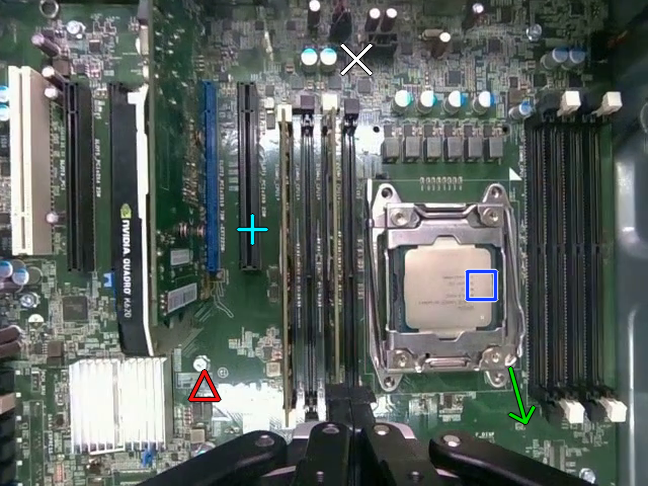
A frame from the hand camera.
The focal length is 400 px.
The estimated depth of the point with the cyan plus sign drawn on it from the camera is 19.5 cm.
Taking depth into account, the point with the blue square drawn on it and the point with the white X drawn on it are 12.8 cm apart.
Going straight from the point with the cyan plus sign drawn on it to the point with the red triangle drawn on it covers 8.1 cm.
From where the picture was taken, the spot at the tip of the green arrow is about 20.4 cm away.
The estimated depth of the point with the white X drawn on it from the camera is 20.0 cm.
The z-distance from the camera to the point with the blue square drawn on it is 19.6 cm.
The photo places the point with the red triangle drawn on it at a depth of 19.8 cm.
